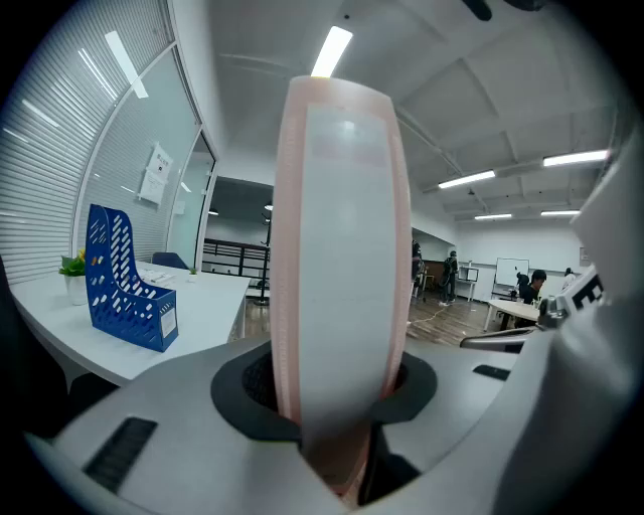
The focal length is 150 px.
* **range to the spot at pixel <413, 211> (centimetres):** 410.0
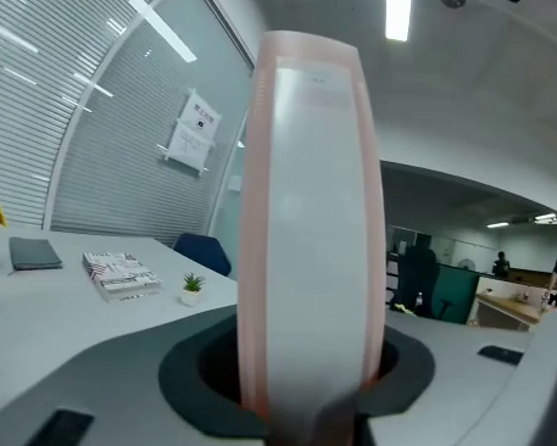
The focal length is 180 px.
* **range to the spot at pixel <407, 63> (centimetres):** 182.5
